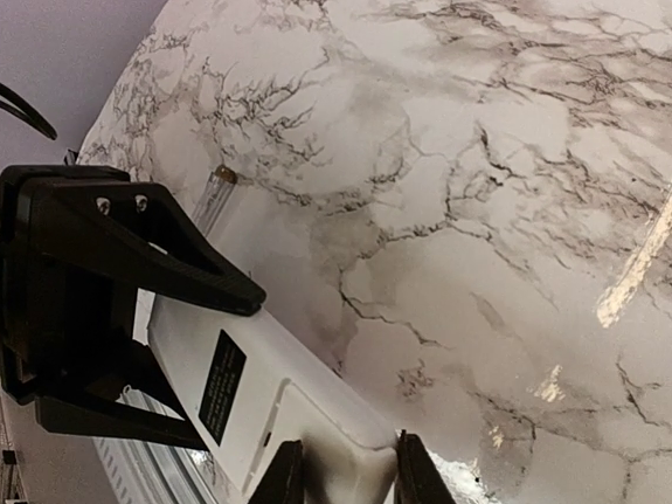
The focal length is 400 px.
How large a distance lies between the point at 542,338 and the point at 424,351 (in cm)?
4.8

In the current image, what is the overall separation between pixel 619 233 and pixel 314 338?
0.143m

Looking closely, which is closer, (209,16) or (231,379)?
(231,379)

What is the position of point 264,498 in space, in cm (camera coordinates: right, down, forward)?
(-1.4, 4.6, 6.6)

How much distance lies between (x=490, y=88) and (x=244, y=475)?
0.184 meters

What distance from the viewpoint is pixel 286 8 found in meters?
0.276

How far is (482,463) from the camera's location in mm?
134

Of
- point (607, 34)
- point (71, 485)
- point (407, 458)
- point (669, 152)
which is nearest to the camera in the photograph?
point (407, 458)

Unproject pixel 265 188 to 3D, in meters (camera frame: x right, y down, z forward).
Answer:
(-0.042, -0.037, 0.236)

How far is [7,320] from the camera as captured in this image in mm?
120

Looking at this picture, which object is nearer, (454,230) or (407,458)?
(407,458)

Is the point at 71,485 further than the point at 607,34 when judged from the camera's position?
Yes

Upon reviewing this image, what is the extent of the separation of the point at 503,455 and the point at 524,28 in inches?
7.50

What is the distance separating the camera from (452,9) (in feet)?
0.615

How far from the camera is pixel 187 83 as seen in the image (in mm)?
337

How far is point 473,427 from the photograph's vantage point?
14.0cm

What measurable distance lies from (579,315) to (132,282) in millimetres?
152

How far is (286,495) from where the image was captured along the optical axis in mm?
67

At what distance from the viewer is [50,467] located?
380 millimetres

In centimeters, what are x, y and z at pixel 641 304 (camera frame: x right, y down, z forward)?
(10.9, 1.9, 11.5)

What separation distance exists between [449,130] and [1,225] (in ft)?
0.629

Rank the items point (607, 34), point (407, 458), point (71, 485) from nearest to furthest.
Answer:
point (407, 458), point (607, 34), point (71, 485)

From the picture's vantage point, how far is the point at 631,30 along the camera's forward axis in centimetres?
12.9
